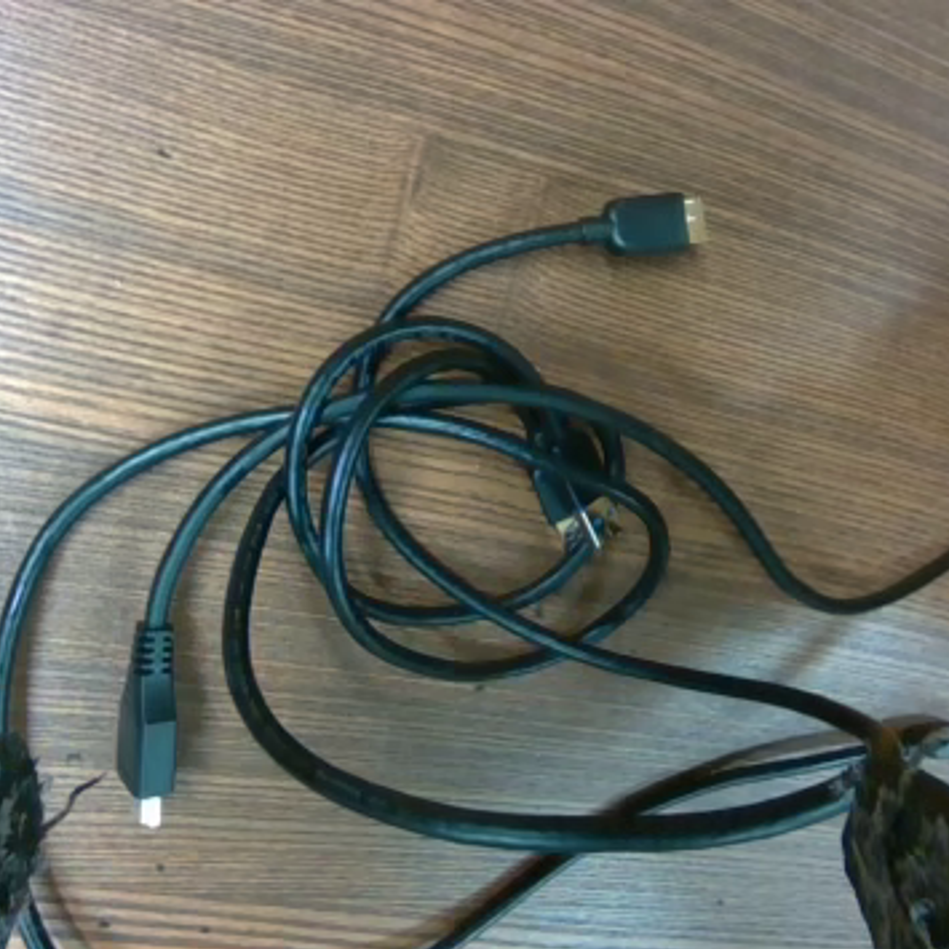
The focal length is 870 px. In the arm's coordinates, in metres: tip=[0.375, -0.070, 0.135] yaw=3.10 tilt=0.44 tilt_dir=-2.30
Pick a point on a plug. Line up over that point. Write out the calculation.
Plug: pixel (148, 691)
Spot straight below the gripper: (304, 551)
Gap right in the image ≈ -0.040 m
Gap up in the image ≈ -0.036 m
Image right, in the arm's axes = (cos(yaw), sin(yaw)) = (cos(3.10), sin(3.10)) = (-0.999, 0.042)
Image up, in the arm's axes = (-sin(yaw), cos(yaw)) = (-0.042, -0.999)
Move = gap right × image right + gap up × image up = -0.040 × (-0.999, 0.042) + (-0.036) × (-0.042, -0.999) = (0.041, 0.034) m
New position = tip + move = (0.375, -0.070) + (0.041, 0.034) = (0.416, -0.036) m
Length of the move = √(0.041² + 0.034²) = 0.053 m
Lined up already (within 0.02 m)? 0.053 ≥ 0.02, so no
